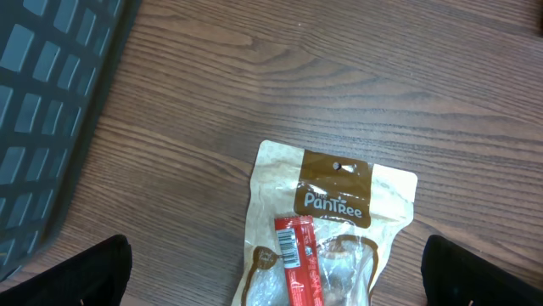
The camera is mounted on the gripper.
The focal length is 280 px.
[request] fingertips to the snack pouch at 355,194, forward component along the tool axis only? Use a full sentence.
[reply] Measured along the approach axis, the fingertips are short of the snack pouch at 355,194 by 14.4 centimeters.
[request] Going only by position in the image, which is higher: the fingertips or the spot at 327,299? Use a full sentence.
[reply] The fingertips are higher in the image.
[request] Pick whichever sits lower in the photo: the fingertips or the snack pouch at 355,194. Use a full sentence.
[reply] The fingertips are lower in the photo.
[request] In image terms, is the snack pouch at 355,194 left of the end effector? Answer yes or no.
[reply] No.
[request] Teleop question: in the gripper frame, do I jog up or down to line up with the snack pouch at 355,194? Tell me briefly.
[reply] Shift down.
